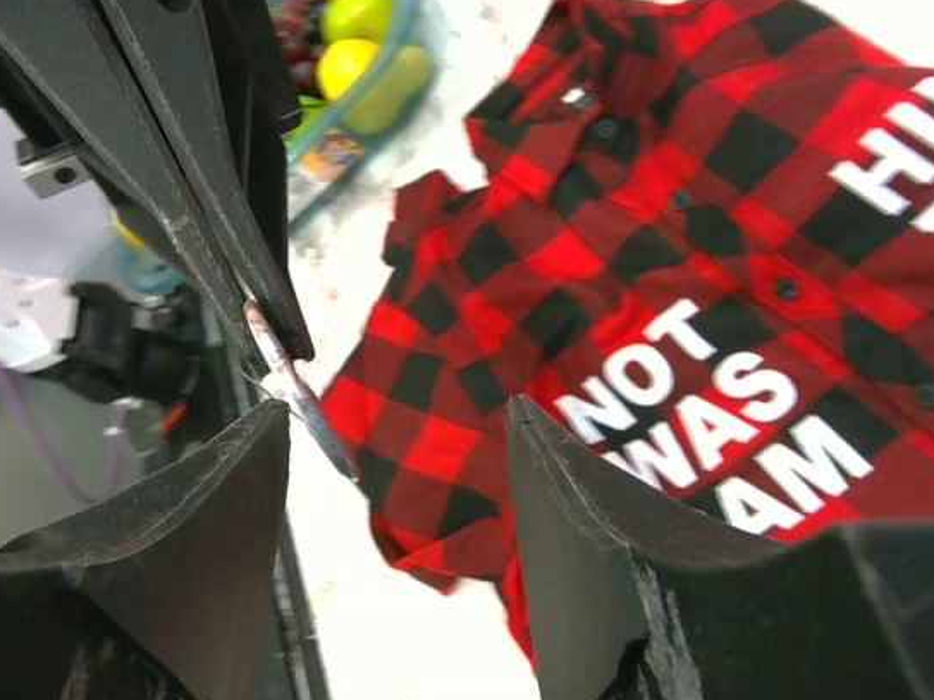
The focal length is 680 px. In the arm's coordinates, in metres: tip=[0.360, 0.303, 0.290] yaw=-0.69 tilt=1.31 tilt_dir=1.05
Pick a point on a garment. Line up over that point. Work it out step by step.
Garment: at (707, 255)
Where the gripper would land: (682, 516)
Offset right in the image ≈ 0.039 m
Offset up in the image ≈ 0.135 m
Image right, in the arm's axes = (cos(yaw), sin(yaw)) = (cos(-0.69), sin(-0.69)) = (0.771, -0.637)
Image up, in the arm's axes = (-sin(yaw), cos(yaw)) = (0.637, 0.771)
Move = offset right · image right + offset up · image up = 0.039 · (0.771, -0.637) + 0.135 · (0.637, 0.771) = (0.116, 0.079) m
New position = tip + move = (0.360, 0.303) + (0.116, 0.079) = (0.476, 0.382) m
Length of the move = √(0.116² + 0.079²) = 0.140 m
Lined up before the move (within 0.02 m)? 0.140 ≥ 0.02, so no
